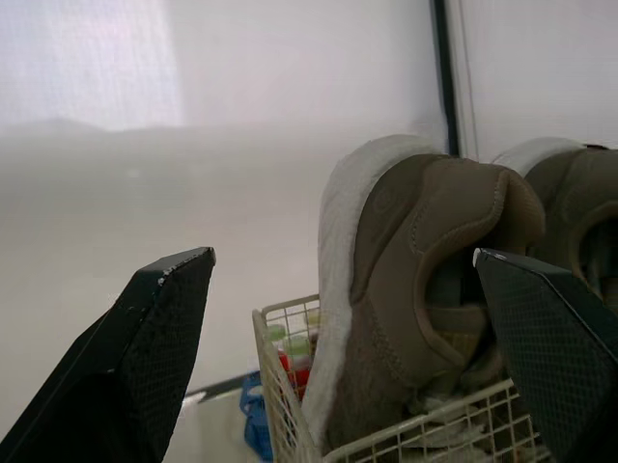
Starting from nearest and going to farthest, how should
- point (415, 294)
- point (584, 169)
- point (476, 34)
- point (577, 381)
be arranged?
1. point (577, 381)
2. point (415, 294)
3. point (584, 169)
4. point (476, 34)

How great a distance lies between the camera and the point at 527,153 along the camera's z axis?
25.5 centimetres

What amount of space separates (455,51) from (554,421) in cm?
95.4

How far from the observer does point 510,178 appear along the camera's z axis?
0.15 m

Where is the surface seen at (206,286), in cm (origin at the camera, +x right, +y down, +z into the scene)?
(-2.6, 1.4, 9.4)

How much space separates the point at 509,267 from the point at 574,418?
3.3 centimetres

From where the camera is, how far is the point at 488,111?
2.816 ft

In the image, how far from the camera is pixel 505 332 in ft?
0.29

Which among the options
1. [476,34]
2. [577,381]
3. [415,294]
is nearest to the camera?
[577,381]

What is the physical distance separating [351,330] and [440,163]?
90 millimetres

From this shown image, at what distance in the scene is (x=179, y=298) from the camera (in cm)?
7.7

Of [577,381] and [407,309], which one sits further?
[407,309]

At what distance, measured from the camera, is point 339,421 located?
194 millimetres

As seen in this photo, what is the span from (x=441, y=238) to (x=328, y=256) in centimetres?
7.8

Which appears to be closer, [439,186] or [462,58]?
[439,186]

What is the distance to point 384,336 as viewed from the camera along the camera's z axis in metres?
0.16

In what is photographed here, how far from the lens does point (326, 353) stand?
20.2 centimetres

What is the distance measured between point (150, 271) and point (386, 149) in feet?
0.53

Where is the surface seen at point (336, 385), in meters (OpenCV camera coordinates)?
(0.013, 0.078, 0.193)

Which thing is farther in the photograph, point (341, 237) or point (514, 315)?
point (341, 237)

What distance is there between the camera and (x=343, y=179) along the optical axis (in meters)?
0.22

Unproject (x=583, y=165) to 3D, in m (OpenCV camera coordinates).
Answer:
(0.153, -0.038, 0.213)

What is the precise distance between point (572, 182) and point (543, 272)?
0.561 ft
